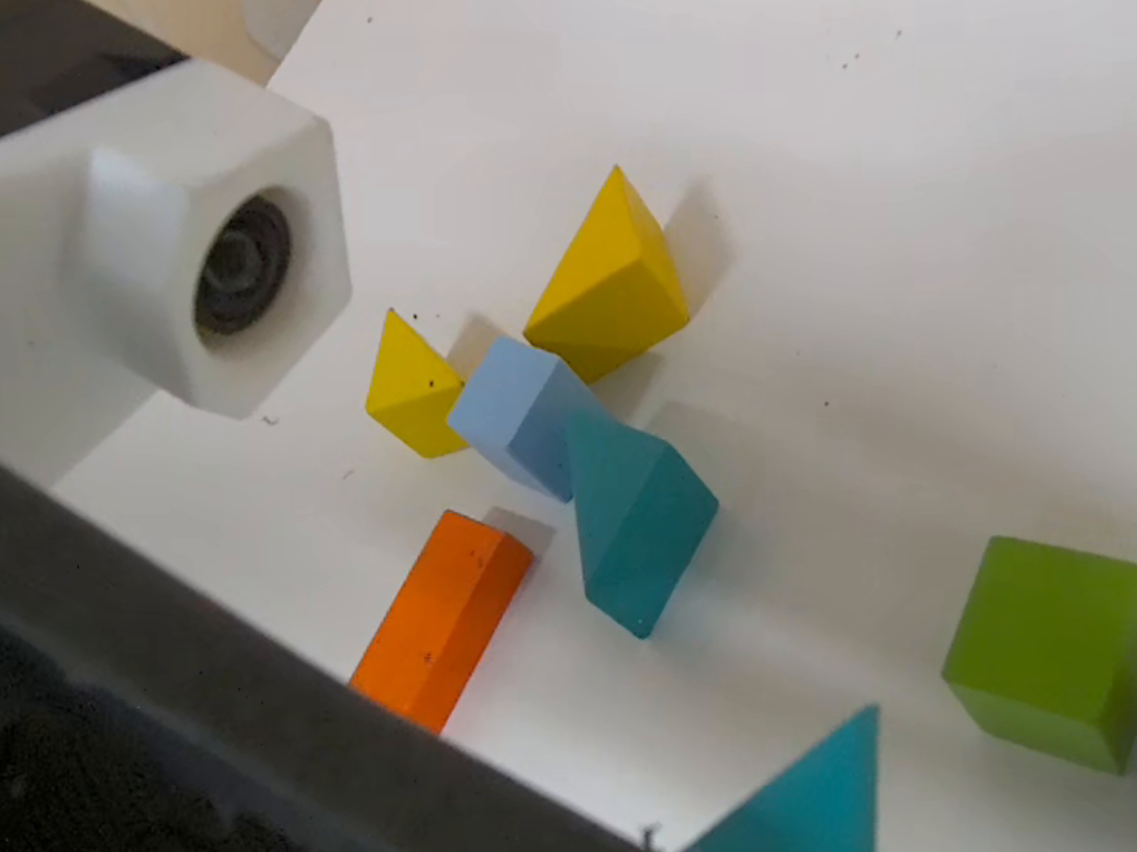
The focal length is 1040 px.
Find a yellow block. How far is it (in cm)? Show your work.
Position in the image: (610, 308)
Edge pixels: (565, 253), (686, 321)
Apparent span = sqrt((686 - 565)**2 + (321 - 253)**2) = 139 px
True span ~ 4.1 cm
Depth = focal length * true span / apparent span = 1040 * 4.1 / 139 = 30.7 cm
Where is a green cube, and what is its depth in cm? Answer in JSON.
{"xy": [1054, 656], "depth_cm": 19.0}
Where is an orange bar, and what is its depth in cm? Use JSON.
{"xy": [466, 579], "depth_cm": 29.7}
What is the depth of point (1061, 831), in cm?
20.6
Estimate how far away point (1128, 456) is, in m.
0.231
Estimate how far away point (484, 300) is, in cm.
37.0
